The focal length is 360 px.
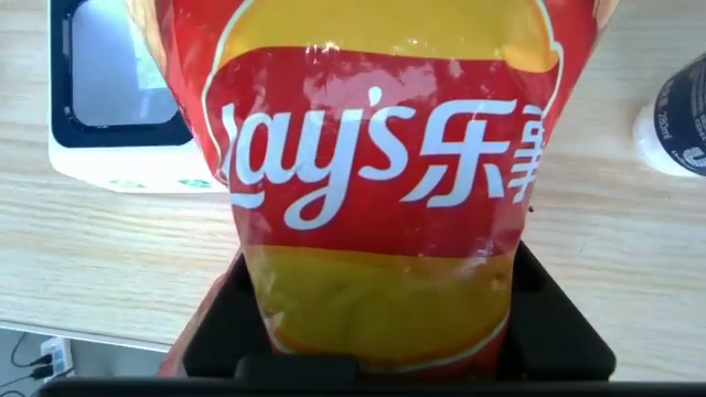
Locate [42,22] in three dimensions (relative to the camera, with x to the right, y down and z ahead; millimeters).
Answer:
(-223, -126, 256)

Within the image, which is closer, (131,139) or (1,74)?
(131,139)

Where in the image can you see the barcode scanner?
(110, 99)

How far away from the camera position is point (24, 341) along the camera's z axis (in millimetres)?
231

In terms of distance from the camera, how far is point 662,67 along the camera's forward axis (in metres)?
0.19

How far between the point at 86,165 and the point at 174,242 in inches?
2.49

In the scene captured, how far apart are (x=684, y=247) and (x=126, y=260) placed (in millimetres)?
311

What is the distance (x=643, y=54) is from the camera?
0.623 feet

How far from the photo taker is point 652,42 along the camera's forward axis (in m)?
0.19

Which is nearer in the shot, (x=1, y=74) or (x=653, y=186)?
(x=653, y=186)

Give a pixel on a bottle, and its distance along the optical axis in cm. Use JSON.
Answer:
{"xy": [675, 121], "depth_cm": 16.4}

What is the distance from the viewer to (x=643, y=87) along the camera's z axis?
0.19 m

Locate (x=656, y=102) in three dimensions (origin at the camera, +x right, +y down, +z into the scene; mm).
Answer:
(150, -48, 177)

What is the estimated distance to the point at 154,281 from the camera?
22.2 cm

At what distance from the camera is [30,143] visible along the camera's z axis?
0.806 feet

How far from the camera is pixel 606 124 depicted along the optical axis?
0.19 m

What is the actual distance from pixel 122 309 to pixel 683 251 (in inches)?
12.37

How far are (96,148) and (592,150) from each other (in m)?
0.26
